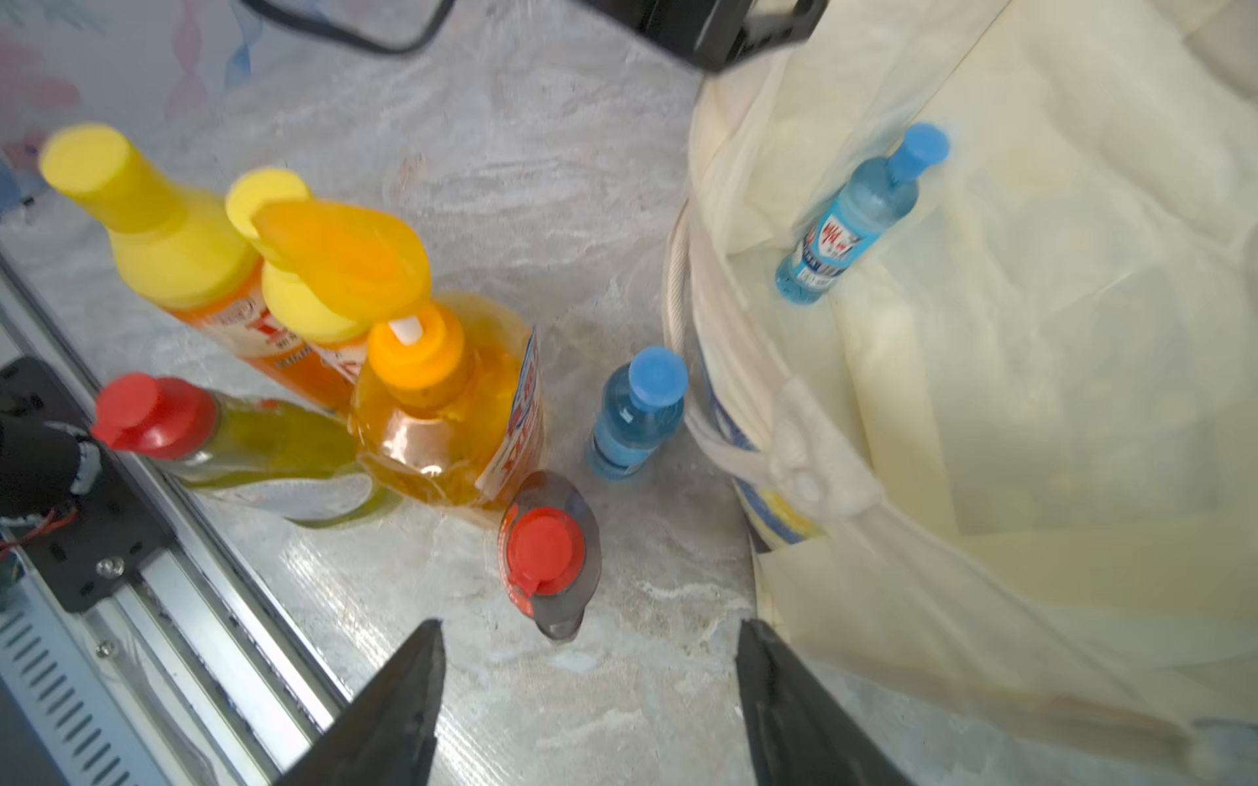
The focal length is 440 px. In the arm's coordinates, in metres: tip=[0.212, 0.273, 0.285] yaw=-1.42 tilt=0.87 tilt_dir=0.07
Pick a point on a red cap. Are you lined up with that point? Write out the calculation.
Red cap: at (548, 551)
Spot straight below the gripper: (579, 617)
Gap right in the picture ≈ -0.015 m
Gap up in the picture ≈ 0.022 m
Picture right, in the arm's axes = (cos(yaw), sin(yaw)) = (cos(-1.42), sin(-1.42)) = (0.150, -0.989)
Picture up, in the arm's axes = (-sin(yaw), cos(yaw)) = (0.989, 0.150)
Move = gap right × picture right + gap up × picture up = -0.015 × (0.150, -0.989) + 0.022 × (0.989, 0.150) = (0.020, 0.018) m
New position = tip + move = (0.212, 0.273) + (0.020, 0.018) = (0.232, 0.291) m
Distance to move = √(0.020² + 0.018²) = 0.027 m
Lined up (within 0.02 m)? 0.027 ≥ 0.02, so no
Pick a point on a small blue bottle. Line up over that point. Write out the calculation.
Small blue bottle: at (860, 215)
Spot straight below the gripper: (579, 617)
Gap right in the picture ≈ 0.210 m
Gap up in the picture ≈ 0.259 m
Picture right, in the arm's axes = (cos(yaw), sin(yaw)) = (cos(-1.42), sin(-1.42)) = (0.150, -0.989)
Picture up, in the arm's axes = (-sin(yaw), cos(yaw)) = (0.989, 0.150)
Move = gap right × picture right + gap up × picture up = 0.210 × (0.150, -0.989) + 0.259 × (0.989, 0.150) = (0.288, -0.169) m
New position = tip + move = (0.212, 0.273) + (0.288, -0.169) = (0.500, 0.104) m
Distance to move = √(0.288² + (-0.169)²) = 0.334 m
Lined up before moving (within 0.02 m)? 0.334 ≥ 0.02, so no
